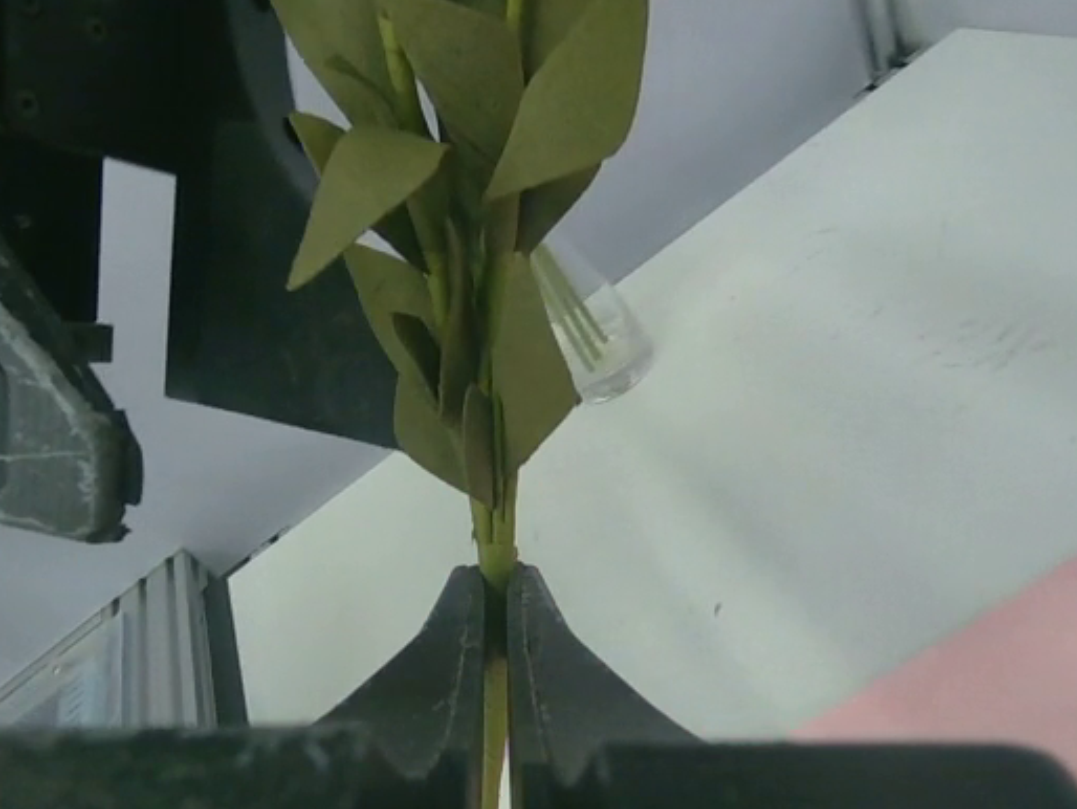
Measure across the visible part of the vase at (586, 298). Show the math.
Real size: about 11.0 cm
Opposite edges: (562, 235), (623, 393)
Size in the image = sqrt((623 - 562)^2 + (393 - 235)^2) = 169 px
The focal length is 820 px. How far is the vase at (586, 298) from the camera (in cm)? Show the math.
Distance from the camera = focal length * real size / size in the image = 820 * 11.0 / 169 = 53.4 cm
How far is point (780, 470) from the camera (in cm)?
43.2
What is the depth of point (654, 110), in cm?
64.1
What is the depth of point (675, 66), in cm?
62.8
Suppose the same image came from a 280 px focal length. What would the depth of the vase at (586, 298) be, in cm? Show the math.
Distance from the camera = focal length * real size / size in the image = 280 * 11.0 / 169 = 18.2 cm
